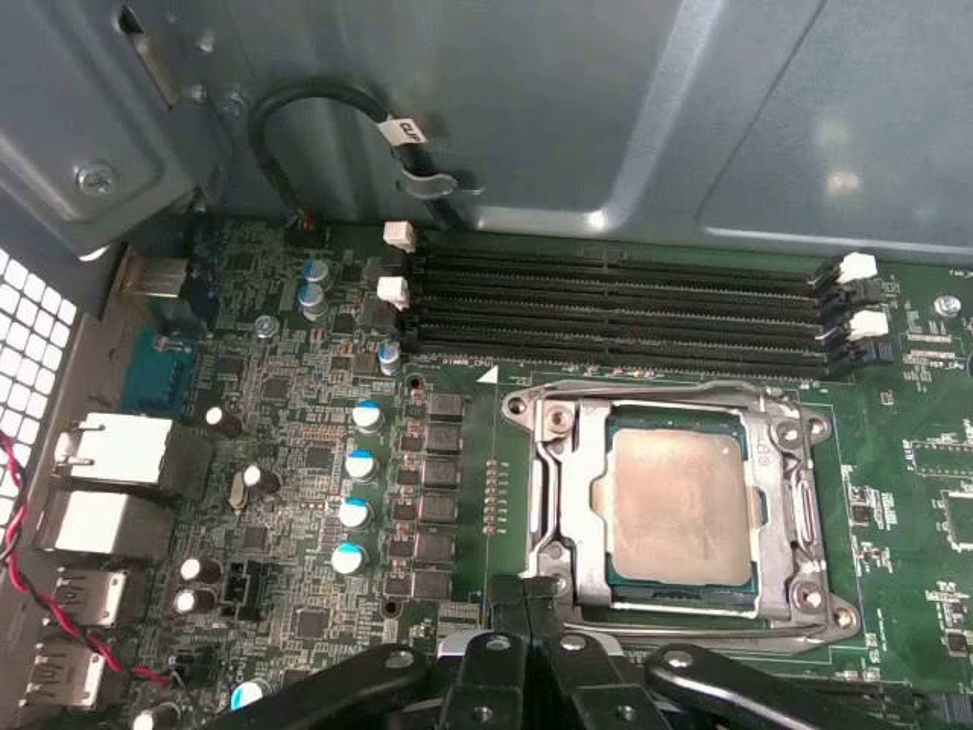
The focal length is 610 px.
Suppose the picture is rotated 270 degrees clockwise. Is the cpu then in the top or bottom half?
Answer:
top
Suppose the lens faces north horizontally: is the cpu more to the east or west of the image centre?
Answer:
east
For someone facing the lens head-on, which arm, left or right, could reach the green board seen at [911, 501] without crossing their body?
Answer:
left
